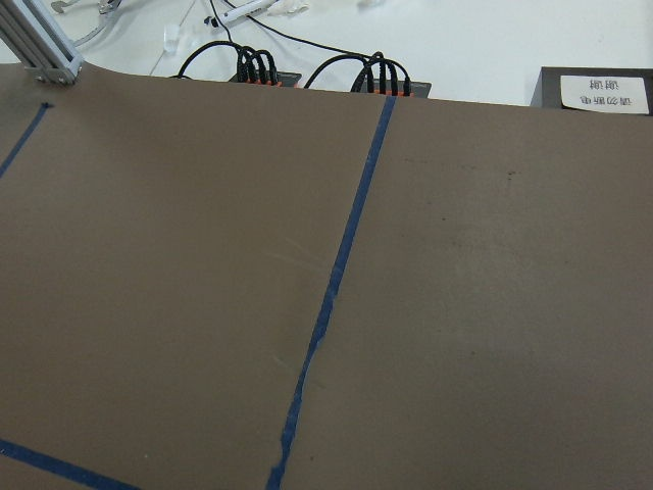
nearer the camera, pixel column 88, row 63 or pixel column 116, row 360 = pixel column 116, row 360
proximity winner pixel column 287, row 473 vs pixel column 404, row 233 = pixel column 287, row 473
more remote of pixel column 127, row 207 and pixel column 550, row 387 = pixel column 127, row 207
